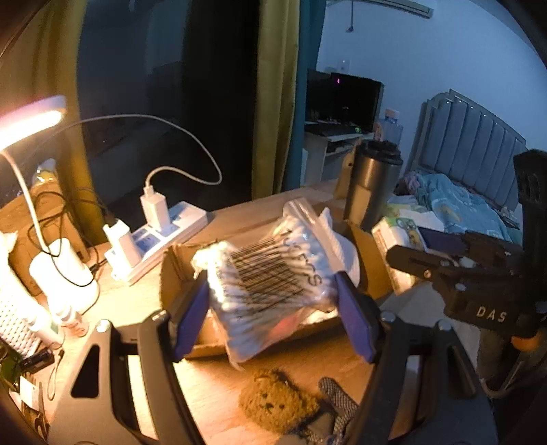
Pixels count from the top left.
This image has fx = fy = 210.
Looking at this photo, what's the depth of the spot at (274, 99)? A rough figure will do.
Around 72 cm.
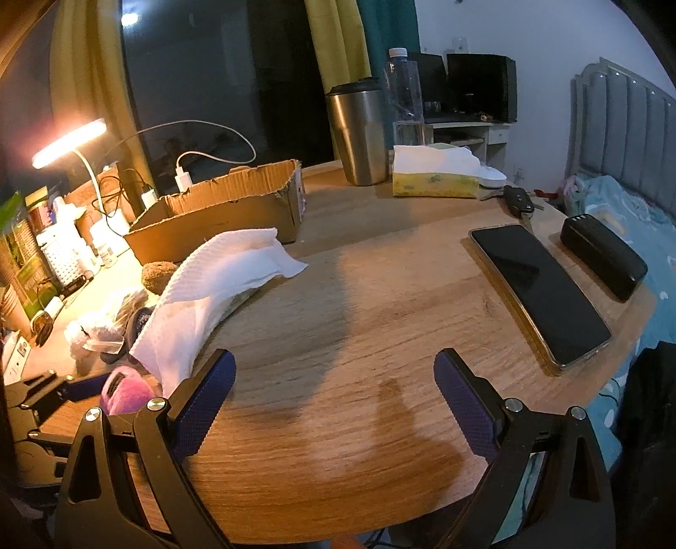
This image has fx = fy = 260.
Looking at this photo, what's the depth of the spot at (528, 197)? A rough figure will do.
Around 26 cm.
